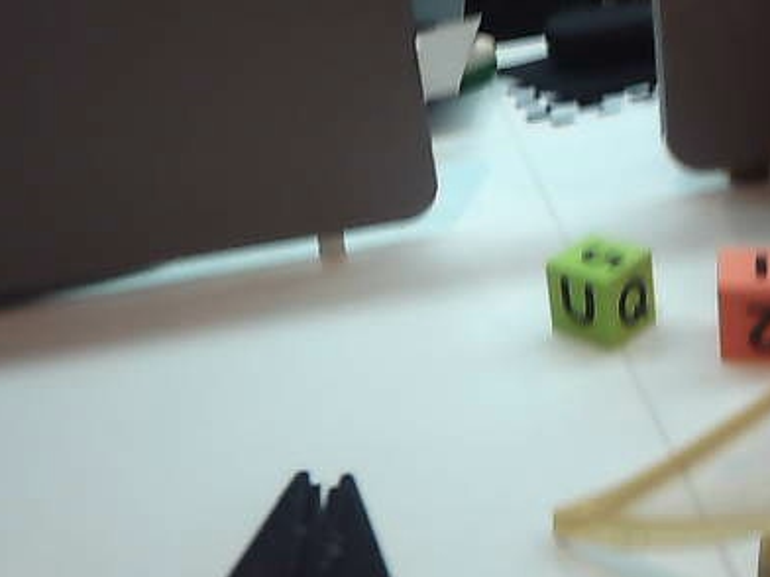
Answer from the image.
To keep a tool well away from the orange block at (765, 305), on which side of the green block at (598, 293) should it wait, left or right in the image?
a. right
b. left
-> b
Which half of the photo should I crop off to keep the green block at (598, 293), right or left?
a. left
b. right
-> a
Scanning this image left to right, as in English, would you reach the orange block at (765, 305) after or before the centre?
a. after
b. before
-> a
